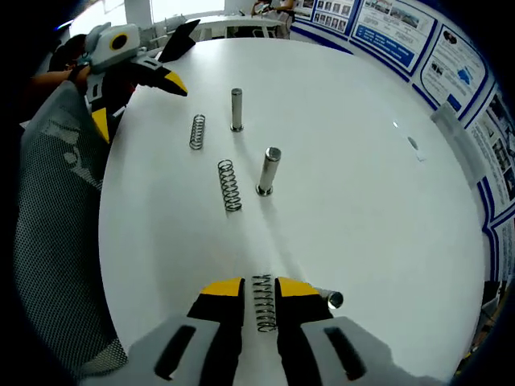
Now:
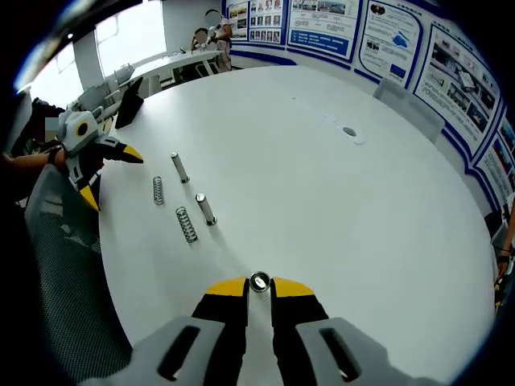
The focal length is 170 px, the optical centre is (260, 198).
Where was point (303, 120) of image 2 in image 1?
[374, 112]
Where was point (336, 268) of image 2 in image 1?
[383, 286]
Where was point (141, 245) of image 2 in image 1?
[155, 197]
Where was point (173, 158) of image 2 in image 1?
[234, 95]
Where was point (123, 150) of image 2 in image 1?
[165, 76]
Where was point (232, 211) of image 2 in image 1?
[293, 184]
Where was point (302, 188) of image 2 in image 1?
[372, 185]
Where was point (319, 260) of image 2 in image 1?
[372, 274]
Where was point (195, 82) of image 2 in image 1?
[253, 39]
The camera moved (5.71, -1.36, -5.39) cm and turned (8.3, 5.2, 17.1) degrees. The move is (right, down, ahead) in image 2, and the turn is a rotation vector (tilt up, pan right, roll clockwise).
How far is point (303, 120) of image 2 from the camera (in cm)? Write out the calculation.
Same point in image 1: (374, 112)
Lens distortion: too large to triangulate
Depth ≈ 38.5 cm
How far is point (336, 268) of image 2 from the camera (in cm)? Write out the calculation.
Same point in image 1: (383, 286)
Lens distortion: too large to triangulate
Depth ≈ 19.1 cm
